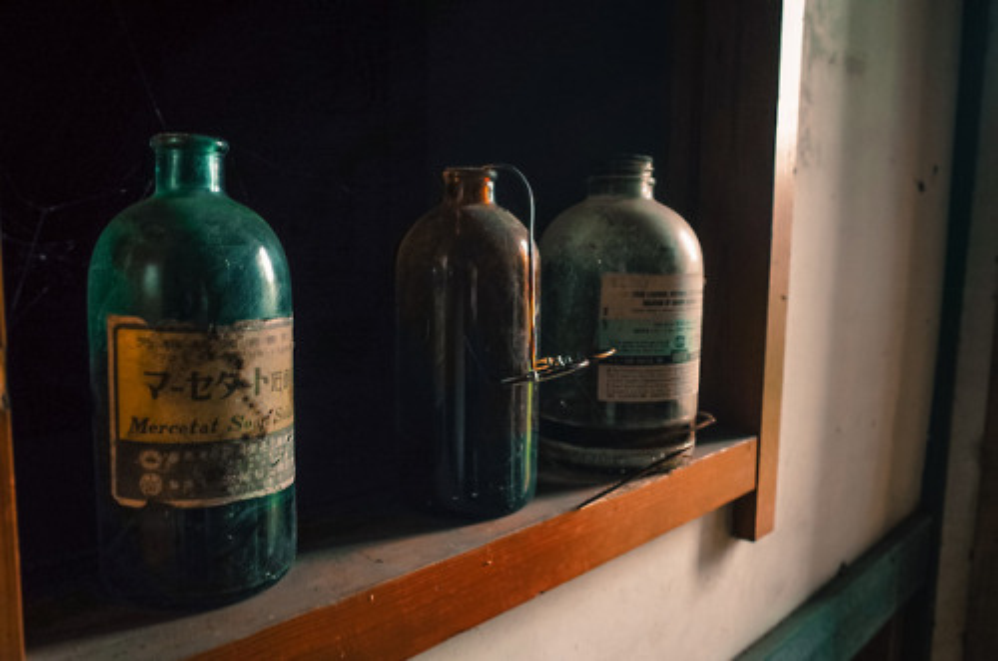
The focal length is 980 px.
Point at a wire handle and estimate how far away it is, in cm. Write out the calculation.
Position in the image: (541, 362)
Opposite edges: (509, 164), (555, 378)
Apparent size = sqrt((555 - 509)^2 + (378 - 164)^2) = 219 px
Real size: about 12.1 cm
Distance = focal length * real size / apparent size = 980 * 12.1 / 219 = 54.1 cm
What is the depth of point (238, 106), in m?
0.504
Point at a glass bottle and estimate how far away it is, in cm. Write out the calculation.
Position in the image: (192, 390)
Opposite edges: (184, 134), (196, 602)
Apparent size = sqrt((196 - 184)^2 + (602 - 134)^2) = 468 px
Real size: about 19.0 cm
Distance = focal length * real size / apparent size = 980 * 19.0 / 468 = 39.8 cm
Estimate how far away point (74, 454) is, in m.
0.463
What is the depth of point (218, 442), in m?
0.399
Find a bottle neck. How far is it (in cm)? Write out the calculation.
Position in the image: (188, 162)
Opposite edges: (156, 158), (224, 168)
Apparent size = sqrt((224 - 156)^2 + (168 - 158)^2) = 69 px
Real size: about 2.9 cm
Distance = focal length * real size / apparent size = 980 * 2.9 / 69 = 41.2 cm
